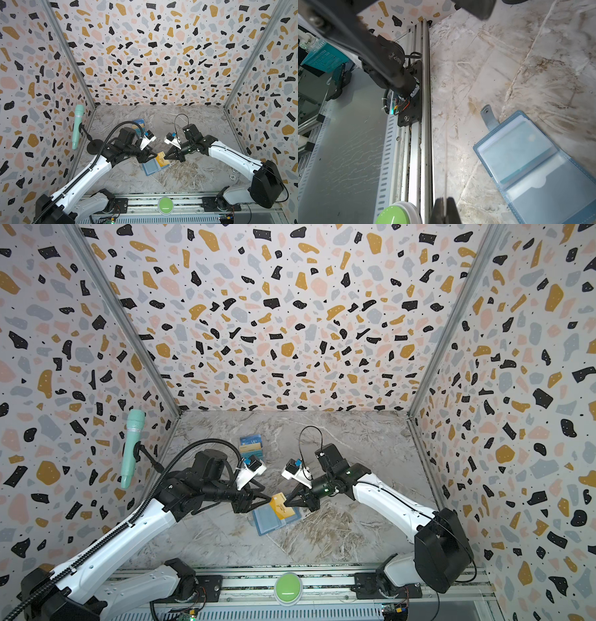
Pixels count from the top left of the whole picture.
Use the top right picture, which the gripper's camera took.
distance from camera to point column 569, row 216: 19.7 cm
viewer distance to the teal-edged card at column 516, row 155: 25.0 cm
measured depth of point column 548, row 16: 34.9 cm
